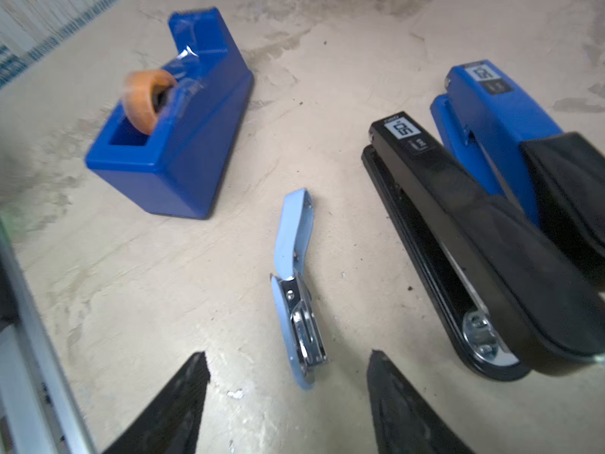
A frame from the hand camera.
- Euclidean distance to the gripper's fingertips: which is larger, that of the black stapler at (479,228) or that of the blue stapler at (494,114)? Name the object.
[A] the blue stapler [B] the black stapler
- A
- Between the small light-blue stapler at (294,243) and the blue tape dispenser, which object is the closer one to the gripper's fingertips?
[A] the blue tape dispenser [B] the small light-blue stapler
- B
